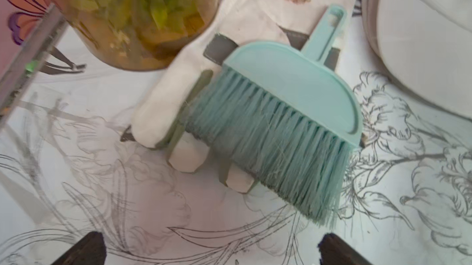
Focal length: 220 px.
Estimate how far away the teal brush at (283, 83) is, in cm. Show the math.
Real size: about 12.3 cm
Edge pixels: (235, 49), (360, 138)
Size in pixels = sqrt((360 - 235)^2 + (138 - 49)^2) = 153 px
Depth = focal length * real size / size in pixels = 220 * 12.3 / 153 = 17.7 cm
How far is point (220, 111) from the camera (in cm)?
17.0
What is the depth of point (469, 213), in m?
0.17
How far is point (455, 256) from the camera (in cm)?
15.6
